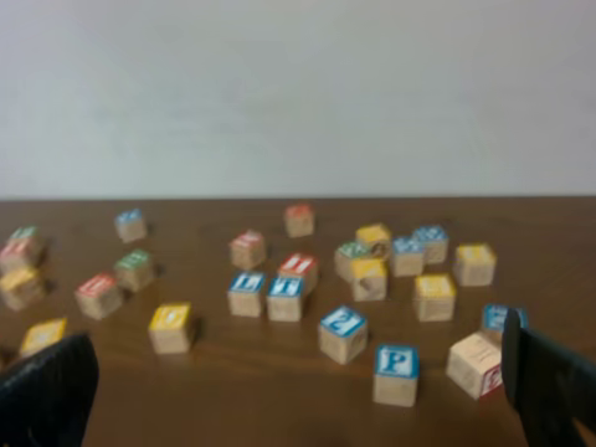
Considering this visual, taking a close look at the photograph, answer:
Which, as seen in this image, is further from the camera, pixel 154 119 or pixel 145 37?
pixel 154 119

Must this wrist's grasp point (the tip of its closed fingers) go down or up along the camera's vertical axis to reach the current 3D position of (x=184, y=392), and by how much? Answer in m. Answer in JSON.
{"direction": "down", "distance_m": 0.103}

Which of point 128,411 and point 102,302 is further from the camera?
point 102,302

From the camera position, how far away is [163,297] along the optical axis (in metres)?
0.44

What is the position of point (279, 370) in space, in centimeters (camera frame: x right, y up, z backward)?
(-1.5, -12.3, -33.8)

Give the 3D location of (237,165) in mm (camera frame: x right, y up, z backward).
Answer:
(-95, 91, -632)

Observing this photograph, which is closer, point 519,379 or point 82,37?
point 519,379

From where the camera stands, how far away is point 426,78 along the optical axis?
1.762ft

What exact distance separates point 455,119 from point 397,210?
0.15 metres

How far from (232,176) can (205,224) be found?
0.319 feet

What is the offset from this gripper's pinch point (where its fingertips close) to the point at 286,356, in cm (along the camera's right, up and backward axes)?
(-1.0, -8.2, -25.6)

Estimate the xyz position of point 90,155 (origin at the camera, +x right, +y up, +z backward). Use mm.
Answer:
(-344, 112, -661)

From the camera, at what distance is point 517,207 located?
21.56 inches

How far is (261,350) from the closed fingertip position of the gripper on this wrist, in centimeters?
27.8

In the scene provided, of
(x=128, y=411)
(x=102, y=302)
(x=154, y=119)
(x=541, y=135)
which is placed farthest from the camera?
(x=154, y=119)

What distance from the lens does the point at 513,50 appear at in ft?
1.66

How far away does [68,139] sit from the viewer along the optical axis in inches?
25.64

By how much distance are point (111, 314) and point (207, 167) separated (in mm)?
291

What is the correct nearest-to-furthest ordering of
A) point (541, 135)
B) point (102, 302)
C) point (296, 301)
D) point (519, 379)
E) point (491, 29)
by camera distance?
1. point (519, 379)
2. point (296, 301)
3. point (102, 302)
4. point (491, 29)
5. point (541, 135)

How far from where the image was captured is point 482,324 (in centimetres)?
33.1

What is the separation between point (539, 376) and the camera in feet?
0.27

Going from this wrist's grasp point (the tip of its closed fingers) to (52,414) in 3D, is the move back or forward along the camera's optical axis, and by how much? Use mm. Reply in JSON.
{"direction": "back", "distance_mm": 19}

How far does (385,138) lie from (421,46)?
0.420 ft

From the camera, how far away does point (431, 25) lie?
0.51m

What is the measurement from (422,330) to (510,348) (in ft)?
0.94

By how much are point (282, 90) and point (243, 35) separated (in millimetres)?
88

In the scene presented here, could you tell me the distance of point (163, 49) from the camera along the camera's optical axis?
567 millimetres
